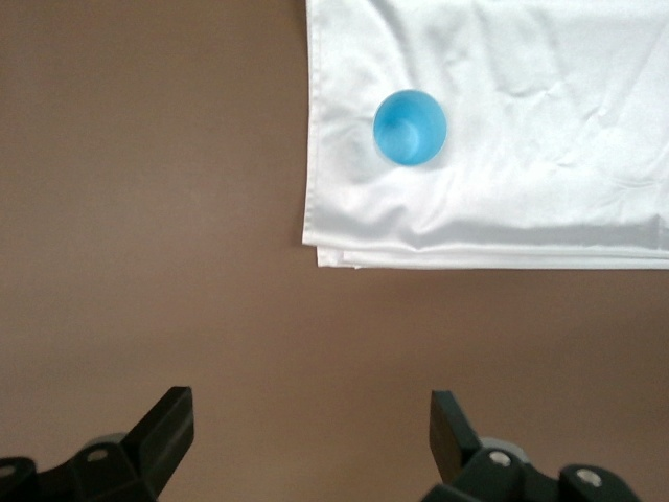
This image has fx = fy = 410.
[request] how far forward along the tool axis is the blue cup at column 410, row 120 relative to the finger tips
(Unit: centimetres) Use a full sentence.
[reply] Along where the gripper points, the separation between its tips and the blue cup at column 410, row 120 is 31.7 centimetres.
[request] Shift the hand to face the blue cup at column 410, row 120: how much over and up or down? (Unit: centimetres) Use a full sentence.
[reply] For a straight-on approach to the blue cup at column 410, row 120, shift the end effector 9.3 centimetres to the right and 18.9 centimetres up.
